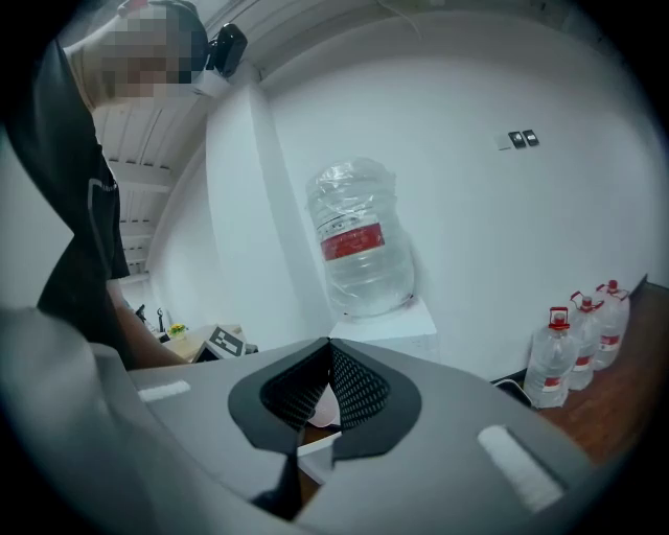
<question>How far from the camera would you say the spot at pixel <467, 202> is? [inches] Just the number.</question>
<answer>22.9</answer>
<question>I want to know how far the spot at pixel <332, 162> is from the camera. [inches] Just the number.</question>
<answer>30.6</answer>
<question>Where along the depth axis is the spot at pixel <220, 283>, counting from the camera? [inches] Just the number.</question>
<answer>50.2</answer>
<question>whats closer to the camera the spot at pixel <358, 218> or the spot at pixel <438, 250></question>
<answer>spot at pixel <358, 218></answer>
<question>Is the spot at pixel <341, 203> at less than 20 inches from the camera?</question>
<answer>yes</answer>
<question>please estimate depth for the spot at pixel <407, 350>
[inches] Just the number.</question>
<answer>13.5</answer>
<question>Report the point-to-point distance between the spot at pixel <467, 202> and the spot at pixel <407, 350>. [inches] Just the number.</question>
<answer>28.2</answer>
